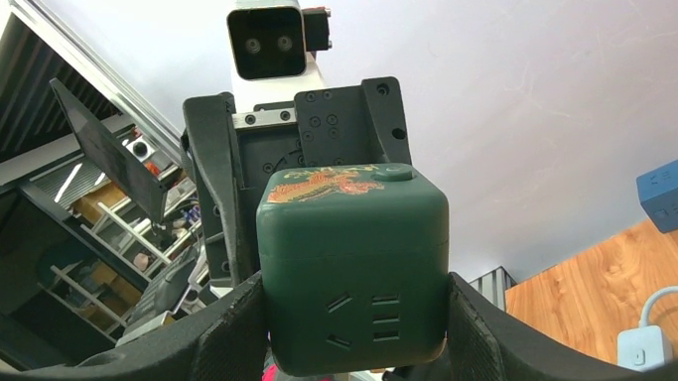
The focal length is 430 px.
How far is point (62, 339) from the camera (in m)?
3.716
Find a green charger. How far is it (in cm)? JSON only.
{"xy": [352, 219], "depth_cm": 11.8}
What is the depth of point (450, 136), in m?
0.659
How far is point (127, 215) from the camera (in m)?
3.878
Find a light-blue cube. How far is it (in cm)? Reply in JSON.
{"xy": [670, 192], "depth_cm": 51.5}
